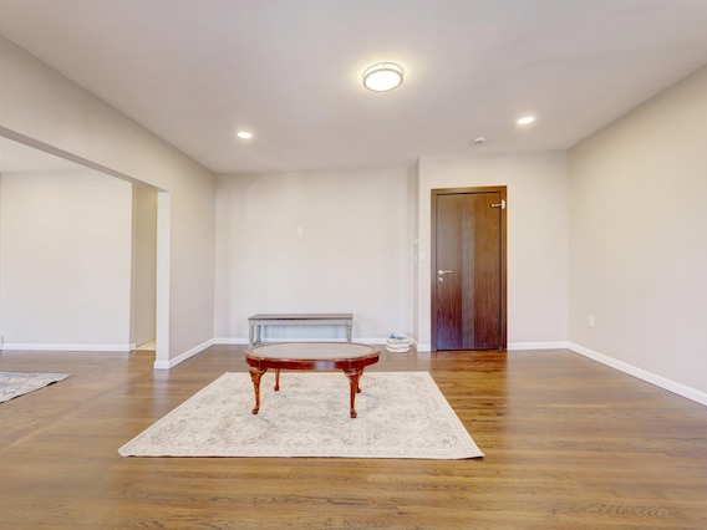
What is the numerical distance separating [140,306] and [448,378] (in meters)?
4.11

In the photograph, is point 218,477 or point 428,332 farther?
point 428,332

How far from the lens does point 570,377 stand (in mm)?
3297

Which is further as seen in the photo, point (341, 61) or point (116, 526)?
point (341, 61)

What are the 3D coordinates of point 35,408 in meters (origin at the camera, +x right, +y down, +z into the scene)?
(-2.42, 1.09, 2.44)

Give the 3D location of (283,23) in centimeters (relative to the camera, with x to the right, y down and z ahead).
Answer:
(-40, -137, 189)

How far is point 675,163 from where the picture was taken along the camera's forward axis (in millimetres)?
2876

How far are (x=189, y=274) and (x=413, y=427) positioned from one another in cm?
317

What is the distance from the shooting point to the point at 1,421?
2.24m

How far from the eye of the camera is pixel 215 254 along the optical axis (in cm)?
478

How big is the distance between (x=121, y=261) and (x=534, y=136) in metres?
5.25

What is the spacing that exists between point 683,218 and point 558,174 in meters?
1.76

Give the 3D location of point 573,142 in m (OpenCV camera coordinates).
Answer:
(2.53, -1.42, 4.04)

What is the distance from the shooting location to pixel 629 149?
3348 millimetres

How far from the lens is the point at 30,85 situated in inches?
80.7

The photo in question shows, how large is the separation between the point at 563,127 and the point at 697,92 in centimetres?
101

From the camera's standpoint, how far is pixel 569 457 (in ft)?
6.31

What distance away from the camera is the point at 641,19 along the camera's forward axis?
6.59 feet

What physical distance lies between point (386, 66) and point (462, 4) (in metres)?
0.60

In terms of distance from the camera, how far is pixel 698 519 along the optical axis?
1475 mm

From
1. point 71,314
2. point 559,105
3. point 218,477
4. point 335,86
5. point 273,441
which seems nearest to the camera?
point 218,477

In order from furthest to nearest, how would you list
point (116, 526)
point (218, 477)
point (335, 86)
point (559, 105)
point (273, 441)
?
point (559, 105) → point (335, 86) → point (273, 441) → point (218, 477) → point (116, 526)

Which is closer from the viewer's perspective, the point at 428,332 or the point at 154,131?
the point at 154,131
